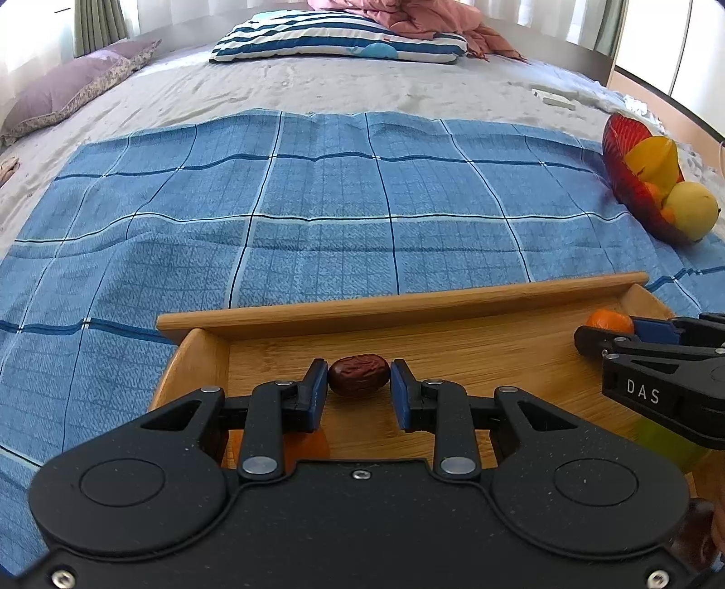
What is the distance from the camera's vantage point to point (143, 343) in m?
0.184

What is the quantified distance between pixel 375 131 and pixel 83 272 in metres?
0.342

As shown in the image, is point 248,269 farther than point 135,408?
Yes

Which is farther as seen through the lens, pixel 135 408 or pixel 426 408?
pixel 135 408

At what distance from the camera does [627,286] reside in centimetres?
21.9

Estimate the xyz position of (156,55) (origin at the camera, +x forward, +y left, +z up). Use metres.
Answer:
(1.003, 0.884, 0.991)

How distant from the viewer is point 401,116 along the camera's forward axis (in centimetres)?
39.4

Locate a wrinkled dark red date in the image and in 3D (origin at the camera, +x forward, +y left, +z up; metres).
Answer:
(358, 375), at (0.151, 0.001, -0.041)

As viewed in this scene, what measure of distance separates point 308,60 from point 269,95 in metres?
0.292

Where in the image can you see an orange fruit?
[312, 446]

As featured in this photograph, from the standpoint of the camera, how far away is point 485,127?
1.333 ft

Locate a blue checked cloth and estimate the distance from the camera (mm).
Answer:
(317, 203), 276 mm

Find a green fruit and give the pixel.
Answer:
(665,446)

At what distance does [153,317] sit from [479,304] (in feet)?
0.698

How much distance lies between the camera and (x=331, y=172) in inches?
12.24

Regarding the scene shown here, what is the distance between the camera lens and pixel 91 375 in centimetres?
15.8

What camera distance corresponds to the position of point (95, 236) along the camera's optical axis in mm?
239

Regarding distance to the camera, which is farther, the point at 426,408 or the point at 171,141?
the point at 171,141

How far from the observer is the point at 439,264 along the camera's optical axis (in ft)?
0.802

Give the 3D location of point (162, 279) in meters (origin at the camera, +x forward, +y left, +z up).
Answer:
(0.209, 0.140, 0.004)

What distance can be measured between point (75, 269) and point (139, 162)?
0.164 metres
